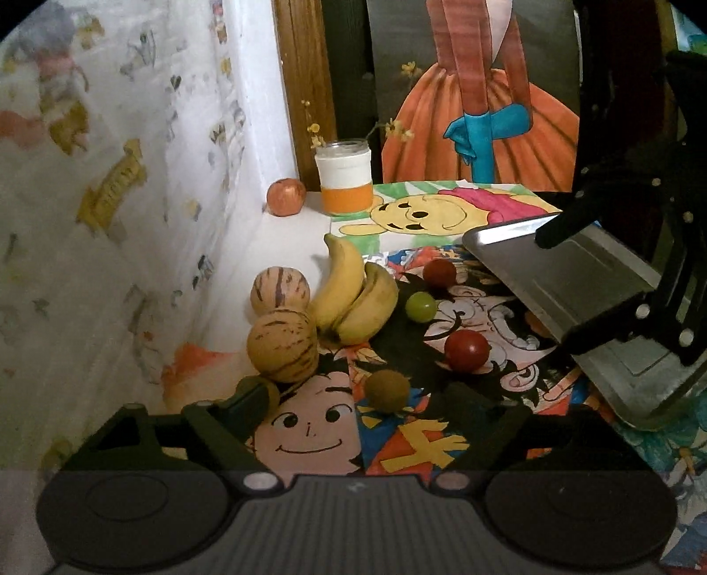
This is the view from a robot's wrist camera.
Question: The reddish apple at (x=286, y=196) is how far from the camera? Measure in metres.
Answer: roughly 0.481 meters

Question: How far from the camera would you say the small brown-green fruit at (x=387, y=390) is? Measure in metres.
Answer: roughly 0.190 meters

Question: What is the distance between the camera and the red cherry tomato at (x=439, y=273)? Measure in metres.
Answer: roughly 0.298 meters

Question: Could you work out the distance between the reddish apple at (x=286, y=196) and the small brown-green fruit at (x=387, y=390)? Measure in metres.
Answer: roughly 0.387 meters

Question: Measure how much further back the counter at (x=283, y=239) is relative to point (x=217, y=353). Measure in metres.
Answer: roughly 0.186 meters

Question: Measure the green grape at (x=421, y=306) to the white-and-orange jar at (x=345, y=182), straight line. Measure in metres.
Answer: roughly 0.271 meters

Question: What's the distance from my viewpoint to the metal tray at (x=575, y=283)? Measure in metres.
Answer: roughly 0.287 meters

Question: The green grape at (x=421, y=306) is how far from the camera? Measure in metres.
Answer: roughly 0.262 meters

